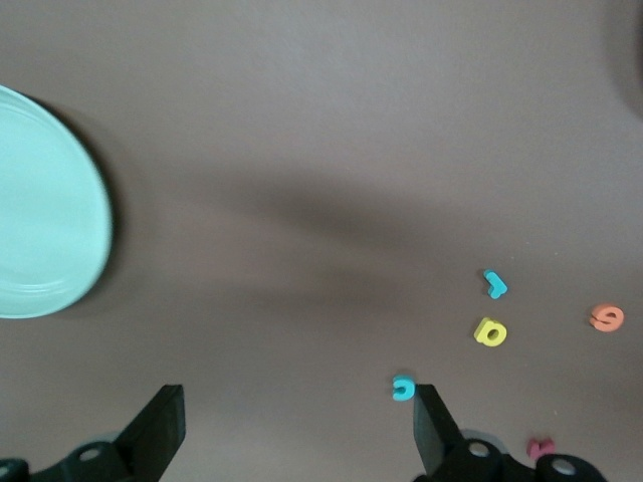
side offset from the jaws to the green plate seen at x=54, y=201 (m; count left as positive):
0.219
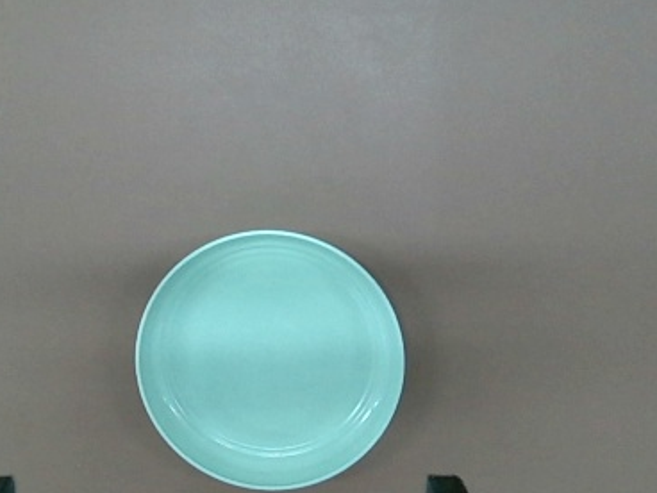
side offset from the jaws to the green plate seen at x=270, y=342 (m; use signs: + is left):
-0.013
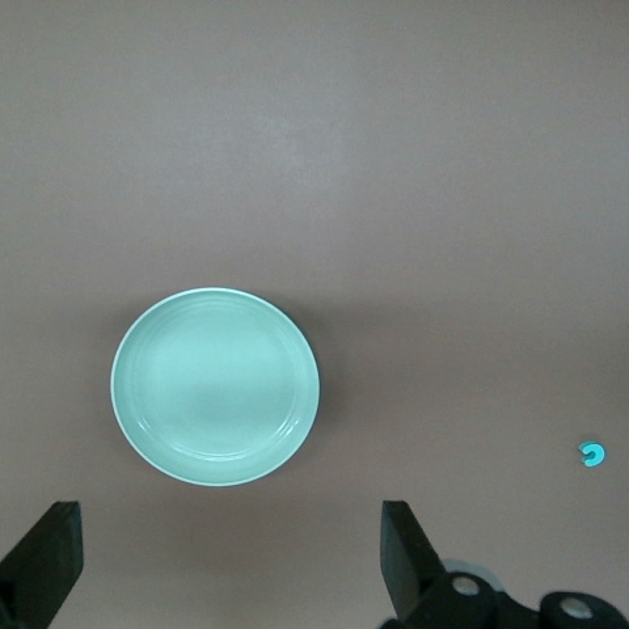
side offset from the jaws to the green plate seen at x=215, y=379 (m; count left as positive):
0.038
